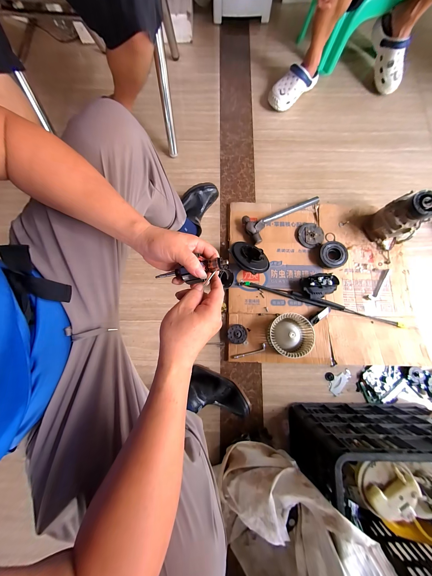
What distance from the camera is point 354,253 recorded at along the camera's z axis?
766mm

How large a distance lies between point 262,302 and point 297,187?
53.3cm

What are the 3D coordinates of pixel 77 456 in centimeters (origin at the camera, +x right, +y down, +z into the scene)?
(-20.2, 24.6, 28.2)

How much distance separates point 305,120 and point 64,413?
4.399 ft

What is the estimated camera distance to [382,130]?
0.891 m

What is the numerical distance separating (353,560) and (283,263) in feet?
2.404

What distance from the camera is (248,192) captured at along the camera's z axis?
0.834 metres

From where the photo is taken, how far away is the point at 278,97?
0.863 meters

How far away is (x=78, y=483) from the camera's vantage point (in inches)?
10.31

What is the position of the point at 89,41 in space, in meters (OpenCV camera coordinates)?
(-0.619, -1.208, 0.947)

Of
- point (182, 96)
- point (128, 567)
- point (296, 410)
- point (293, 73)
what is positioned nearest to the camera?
point (128, 567)

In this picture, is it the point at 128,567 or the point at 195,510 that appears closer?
the point at 128,567

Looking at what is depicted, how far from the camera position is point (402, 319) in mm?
707

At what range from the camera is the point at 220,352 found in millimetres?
713

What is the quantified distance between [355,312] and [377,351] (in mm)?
142

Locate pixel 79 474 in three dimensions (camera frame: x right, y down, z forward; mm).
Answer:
(-190, 259, 268)

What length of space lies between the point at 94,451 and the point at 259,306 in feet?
1.910

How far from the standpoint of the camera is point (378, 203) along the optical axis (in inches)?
32.17

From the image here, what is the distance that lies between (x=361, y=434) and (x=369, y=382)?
0.826 feet

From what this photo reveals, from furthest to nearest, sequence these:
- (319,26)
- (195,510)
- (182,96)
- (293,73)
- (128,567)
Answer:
(182,96) → (293,73) → (319,26) → (195,510) → (128,567)

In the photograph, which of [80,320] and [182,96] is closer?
[80,320]

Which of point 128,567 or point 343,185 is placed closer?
point 128,567

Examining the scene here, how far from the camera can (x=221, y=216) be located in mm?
817
